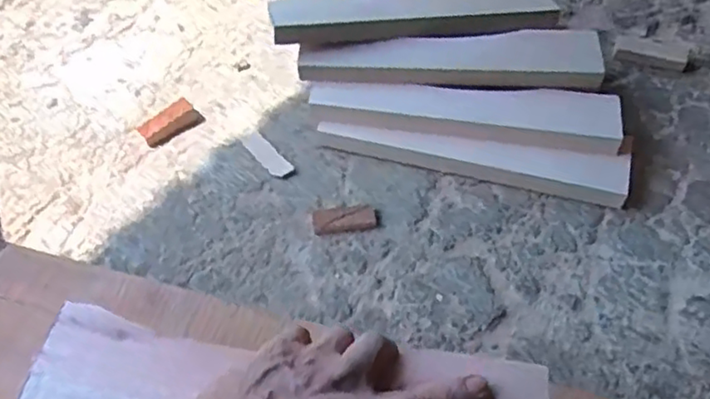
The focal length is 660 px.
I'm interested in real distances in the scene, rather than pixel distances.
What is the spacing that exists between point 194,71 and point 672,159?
562mm

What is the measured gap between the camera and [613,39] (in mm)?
817

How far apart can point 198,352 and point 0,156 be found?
1.517 feet

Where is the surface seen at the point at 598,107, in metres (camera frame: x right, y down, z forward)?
(0.257, -0.097, 0.701)

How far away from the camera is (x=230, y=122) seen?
76.5 cm

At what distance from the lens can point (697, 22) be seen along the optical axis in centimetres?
85.8

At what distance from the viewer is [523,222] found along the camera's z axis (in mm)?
673

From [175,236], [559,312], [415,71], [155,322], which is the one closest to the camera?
[155,322]

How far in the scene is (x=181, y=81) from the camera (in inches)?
31.98

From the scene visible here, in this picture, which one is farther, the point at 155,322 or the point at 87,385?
the point at 155,322

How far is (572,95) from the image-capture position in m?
0.714

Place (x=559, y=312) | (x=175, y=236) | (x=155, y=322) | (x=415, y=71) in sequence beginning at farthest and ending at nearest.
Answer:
(x=415, y=71) > (x=175, y=236) > (x=559, y=312) > (x=155, y=322)

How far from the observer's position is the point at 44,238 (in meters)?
0.676

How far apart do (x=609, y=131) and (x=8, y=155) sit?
2.145 ft

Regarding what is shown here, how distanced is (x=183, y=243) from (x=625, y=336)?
1.412ft

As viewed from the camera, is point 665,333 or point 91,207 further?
point 91,207

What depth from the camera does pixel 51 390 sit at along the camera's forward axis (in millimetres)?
422

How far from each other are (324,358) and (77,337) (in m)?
0.169

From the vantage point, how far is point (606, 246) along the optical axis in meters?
0.652

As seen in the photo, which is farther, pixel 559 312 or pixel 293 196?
pixel 293 196

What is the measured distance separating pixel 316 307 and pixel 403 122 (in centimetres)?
23.7

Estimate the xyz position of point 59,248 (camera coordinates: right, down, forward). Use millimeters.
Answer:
(-298, 49, 671)

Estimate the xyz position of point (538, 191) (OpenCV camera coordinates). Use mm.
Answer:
(191, -8, 694)
